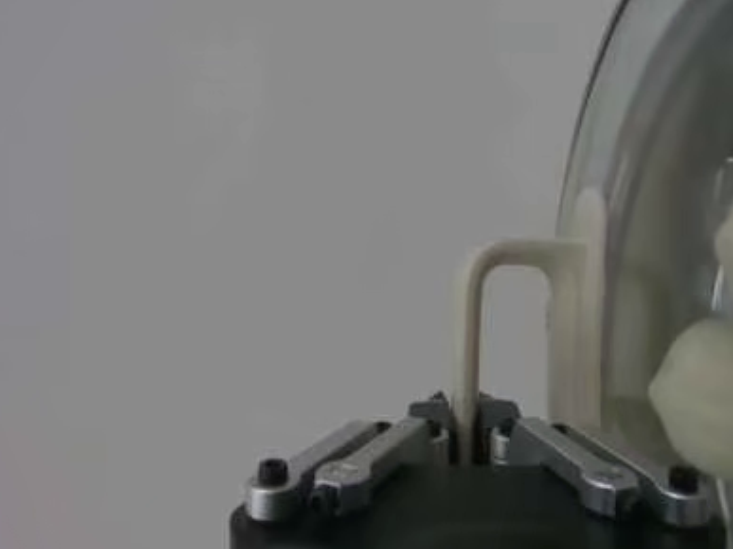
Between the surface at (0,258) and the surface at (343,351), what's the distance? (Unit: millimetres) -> 277 millimetres
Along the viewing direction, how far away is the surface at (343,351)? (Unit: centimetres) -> 51.5 centimetres
